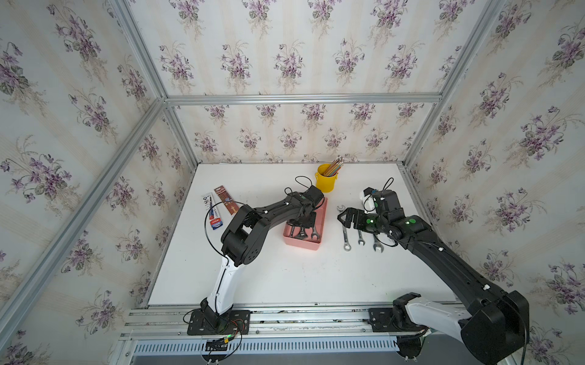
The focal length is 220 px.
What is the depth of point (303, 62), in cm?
88.6
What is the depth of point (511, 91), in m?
0.705
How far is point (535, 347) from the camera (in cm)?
63.1
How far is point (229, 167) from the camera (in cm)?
124.4
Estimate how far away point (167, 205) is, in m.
1.015
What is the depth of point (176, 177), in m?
1.093
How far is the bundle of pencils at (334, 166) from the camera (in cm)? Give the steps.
Physical size: about 11.3 cm
Edges: (328, 176), (341, 156)
Size in the image = sqrt((341 - 328)^2 + (176 - 156)^2) = 24 px
Depth = focal length * physical size / size in the image = 220 * 11.3 / 24 = 103.6 cm
